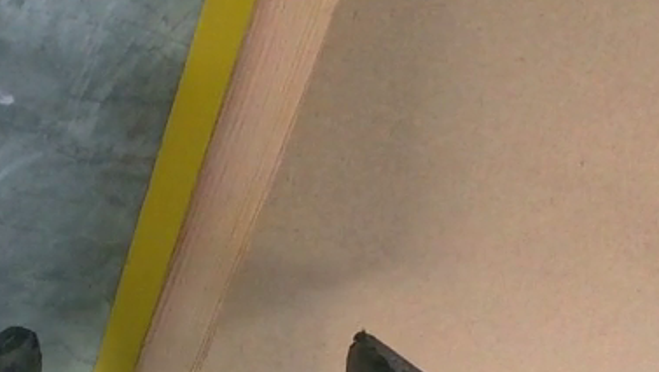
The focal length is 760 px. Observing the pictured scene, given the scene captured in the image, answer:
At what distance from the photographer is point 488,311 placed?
0.663 ft

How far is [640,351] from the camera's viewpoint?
0.239 m

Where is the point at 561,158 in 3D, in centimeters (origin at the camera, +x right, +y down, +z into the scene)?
(5.4, -0.6, 19.0)

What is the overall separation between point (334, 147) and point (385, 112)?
13mm

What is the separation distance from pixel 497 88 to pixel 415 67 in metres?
0.022

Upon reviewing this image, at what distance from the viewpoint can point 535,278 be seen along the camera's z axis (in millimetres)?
204

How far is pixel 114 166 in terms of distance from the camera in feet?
0.467

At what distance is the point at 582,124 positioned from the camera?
189mm

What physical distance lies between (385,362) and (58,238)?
6.8 cm

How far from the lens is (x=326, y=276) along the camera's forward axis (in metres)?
0.174

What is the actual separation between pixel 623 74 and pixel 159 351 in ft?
0.405

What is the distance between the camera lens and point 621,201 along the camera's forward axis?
8.10 inches

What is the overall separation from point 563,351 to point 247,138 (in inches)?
4.89

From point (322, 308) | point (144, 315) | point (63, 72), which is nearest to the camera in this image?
point (63, 72)

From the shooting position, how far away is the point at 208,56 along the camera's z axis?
5.55 inches

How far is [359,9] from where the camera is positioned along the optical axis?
0.150 metres

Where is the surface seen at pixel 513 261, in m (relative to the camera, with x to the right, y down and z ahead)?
(0.045, 0.019, 0.198)

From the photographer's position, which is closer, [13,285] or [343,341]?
[13,285]

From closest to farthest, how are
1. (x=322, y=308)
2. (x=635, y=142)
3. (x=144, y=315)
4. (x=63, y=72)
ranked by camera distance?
1. (x=63, y=72)
2. (x=144, y=315)
3. (x=322, y=308)
4. (x=635, y=142)

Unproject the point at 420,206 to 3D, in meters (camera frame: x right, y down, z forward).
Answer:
(0.020, 0.005, 0.177)

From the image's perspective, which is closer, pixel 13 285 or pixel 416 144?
pixel 13 285

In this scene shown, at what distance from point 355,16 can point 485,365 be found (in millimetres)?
109

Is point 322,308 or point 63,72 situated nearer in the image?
point 63,72
